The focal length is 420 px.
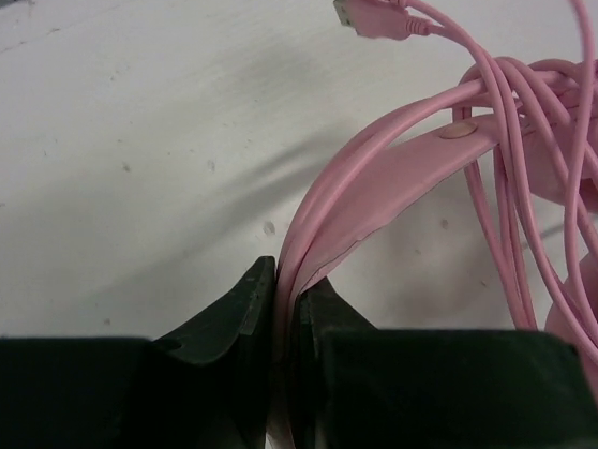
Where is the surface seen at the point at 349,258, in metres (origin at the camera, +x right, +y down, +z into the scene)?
(0.029, 0.020, 0.240)

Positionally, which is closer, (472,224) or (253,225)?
(253,225)

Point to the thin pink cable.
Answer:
[506, 98]

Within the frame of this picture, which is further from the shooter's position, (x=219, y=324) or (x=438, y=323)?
(x=438, y=323)

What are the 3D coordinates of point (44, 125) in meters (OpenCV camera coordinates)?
(-0.126, -0.049, 0.207)

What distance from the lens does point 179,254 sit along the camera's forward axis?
0.725 ft

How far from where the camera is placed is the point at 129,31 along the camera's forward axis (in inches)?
8.43

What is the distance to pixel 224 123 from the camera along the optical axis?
0.737 feet

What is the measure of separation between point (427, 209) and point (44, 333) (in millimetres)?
217

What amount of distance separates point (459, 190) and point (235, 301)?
0.192 metres

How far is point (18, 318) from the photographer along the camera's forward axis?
0.676 feet

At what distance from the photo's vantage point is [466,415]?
0.030 meters

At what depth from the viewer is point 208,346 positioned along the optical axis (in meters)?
0.075

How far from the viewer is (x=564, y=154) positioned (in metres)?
0.127

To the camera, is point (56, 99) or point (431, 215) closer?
point (56, 99)

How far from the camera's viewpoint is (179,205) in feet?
0.723

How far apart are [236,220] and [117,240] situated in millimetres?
61

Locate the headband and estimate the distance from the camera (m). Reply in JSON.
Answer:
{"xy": [388, 173], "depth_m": 0.120}
